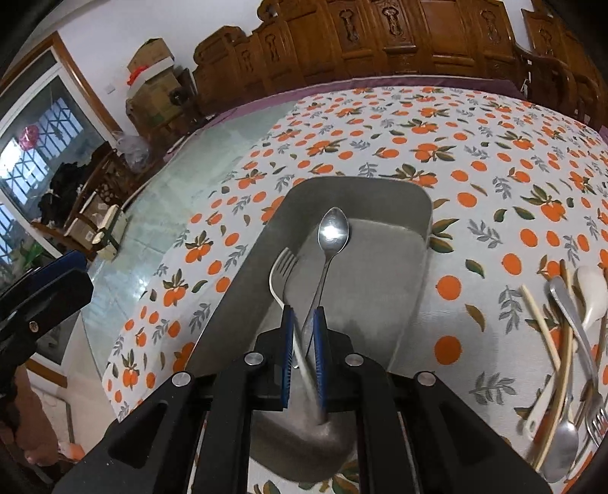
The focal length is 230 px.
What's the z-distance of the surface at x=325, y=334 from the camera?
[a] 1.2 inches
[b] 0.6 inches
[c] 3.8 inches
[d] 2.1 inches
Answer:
[c] 3.8 inches
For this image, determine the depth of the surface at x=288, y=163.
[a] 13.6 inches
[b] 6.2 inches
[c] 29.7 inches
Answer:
[a] 13.6 inches
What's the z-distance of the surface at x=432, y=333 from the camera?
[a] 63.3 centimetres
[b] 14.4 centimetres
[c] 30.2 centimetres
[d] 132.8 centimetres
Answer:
[b] 14.4 centimetres
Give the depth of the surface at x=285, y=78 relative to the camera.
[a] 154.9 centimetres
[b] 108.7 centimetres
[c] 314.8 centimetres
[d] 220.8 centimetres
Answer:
[b] 108.7 centimetres
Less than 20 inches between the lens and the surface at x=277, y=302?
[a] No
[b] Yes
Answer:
[b] Yes
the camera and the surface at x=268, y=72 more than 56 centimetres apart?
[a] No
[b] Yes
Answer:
[b] Yes
